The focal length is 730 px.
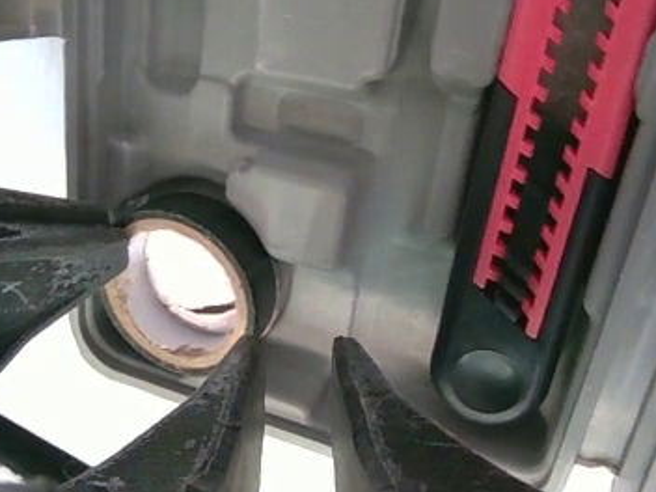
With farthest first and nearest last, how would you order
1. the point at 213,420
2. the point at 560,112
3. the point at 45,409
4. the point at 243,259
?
the point at 45,409 > the point at 243,259 > the point at 560,112 > the point at 213,420

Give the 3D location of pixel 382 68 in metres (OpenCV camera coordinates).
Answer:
(0.010, -0.033, 0.136)

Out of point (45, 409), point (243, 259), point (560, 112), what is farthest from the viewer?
point (45, 409)

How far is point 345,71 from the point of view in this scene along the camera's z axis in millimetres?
139

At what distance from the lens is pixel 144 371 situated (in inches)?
6.92

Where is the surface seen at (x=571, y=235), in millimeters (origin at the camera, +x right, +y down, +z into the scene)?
(44, -2, 134)

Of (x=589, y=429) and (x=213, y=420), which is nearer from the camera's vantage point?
(x=213, y=420)

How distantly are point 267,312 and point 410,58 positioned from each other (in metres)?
0.064

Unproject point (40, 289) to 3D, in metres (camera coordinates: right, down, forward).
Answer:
(-0.059, 0.009, 0.146)

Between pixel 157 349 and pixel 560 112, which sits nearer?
pixel 560 112

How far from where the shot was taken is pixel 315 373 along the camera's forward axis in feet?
0.563

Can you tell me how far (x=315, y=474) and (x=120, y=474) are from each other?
0.419 feet

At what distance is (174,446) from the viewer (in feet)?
0.288

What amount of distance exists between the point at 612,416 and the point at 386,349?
52 millimetres

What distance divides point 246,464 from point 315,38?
81 millimetres

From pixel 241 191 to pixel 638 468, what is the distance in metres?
0.097

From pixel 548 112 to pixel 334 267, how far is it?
2.15 inches

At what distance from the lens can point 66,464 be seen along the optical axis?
23.7cm

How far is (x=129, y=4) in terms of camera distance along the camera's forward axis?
0.519 ft

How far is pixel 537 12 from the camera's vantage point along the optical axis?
0.125 metres

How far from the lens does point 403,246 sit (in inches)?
6.31

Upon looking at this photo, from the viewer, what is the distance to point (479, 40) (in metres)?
0.131

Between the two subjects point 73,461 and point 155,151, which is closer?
point 155,151
